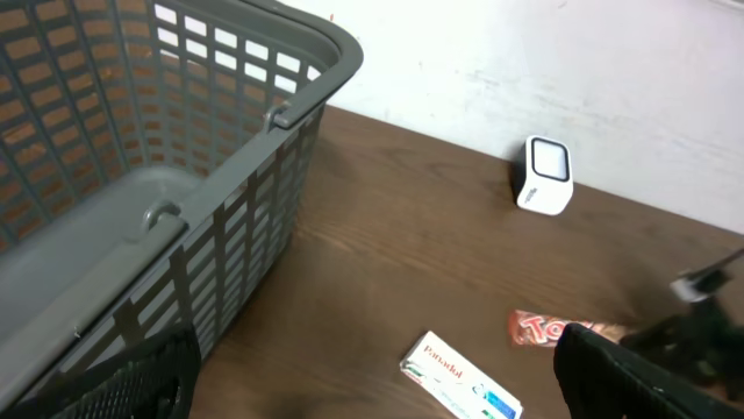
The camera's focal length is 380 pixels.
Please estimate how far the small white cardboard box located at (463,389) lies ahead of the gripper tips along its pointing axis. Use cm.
approximately 20.1 cm
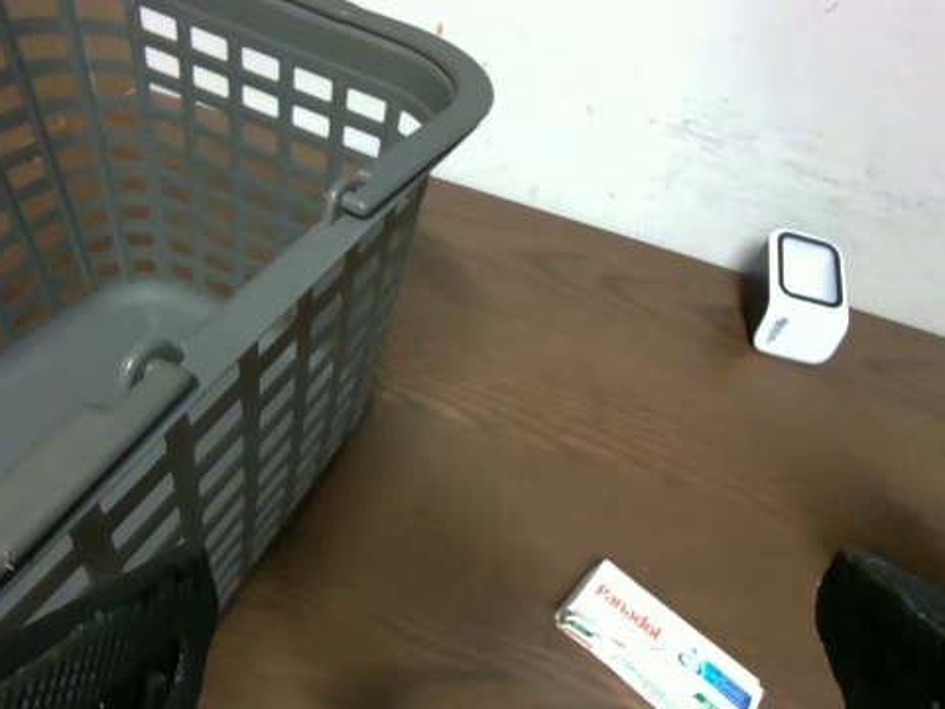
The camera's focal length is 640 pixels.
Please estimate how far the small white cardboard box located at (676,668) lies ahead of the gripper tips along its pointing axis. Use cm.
approximately 19.6 cm
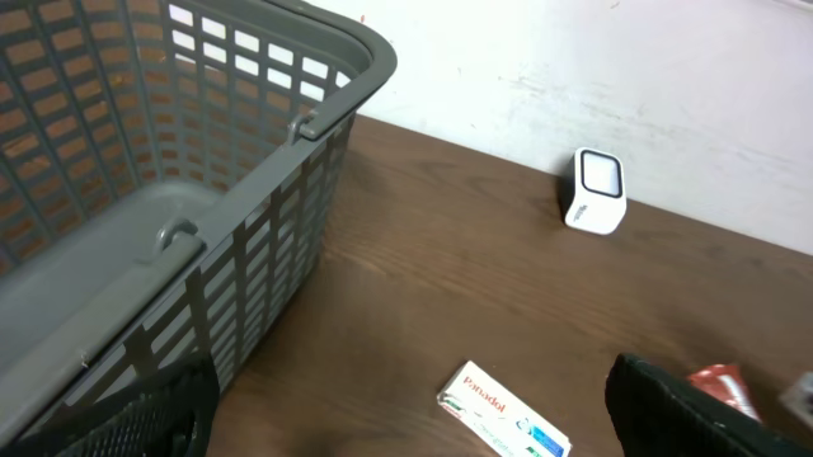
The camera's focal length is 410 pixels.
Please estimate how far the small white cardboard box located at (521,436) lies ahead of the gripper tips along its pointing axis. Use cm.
approximately 19.3 cm
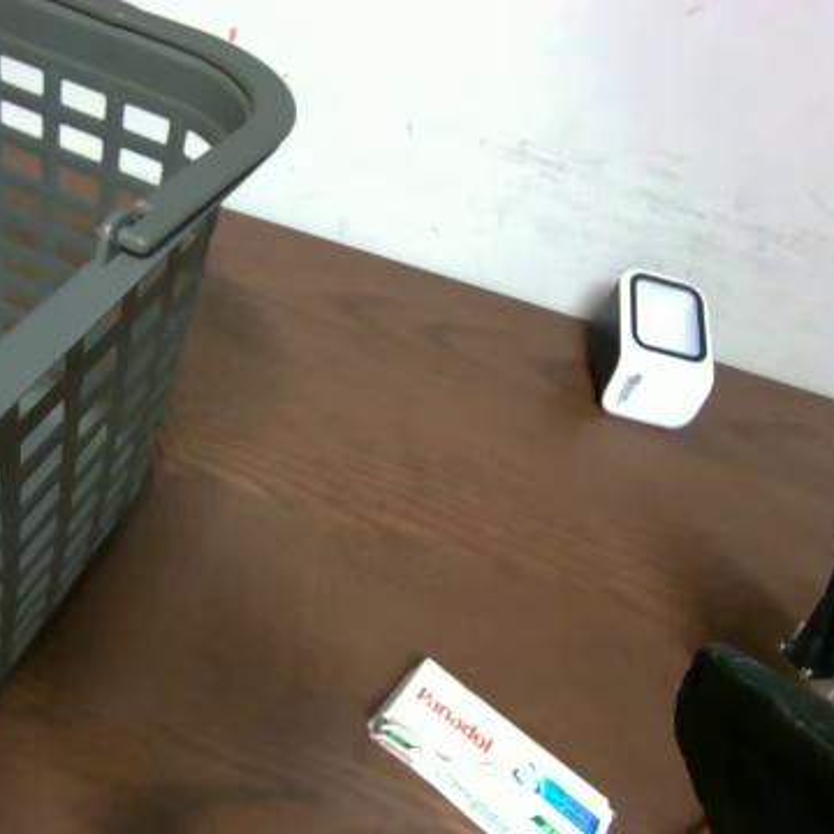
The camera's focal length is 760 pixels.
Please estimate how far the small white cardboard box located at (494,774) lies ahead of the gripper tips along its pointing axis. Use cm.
approximately 20.1 cm
